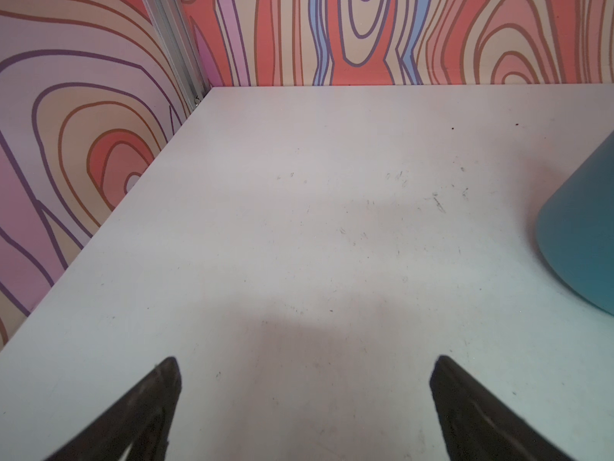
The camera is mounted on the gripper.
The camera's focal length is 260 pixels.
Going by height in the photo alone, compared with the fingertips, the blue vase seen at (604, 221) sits higher.
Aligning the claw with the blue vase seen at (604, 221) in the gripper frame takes 16.3 cm to the right and 2.7 cm up.
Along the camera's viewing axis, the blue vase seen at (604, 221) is 14.0 cm out.
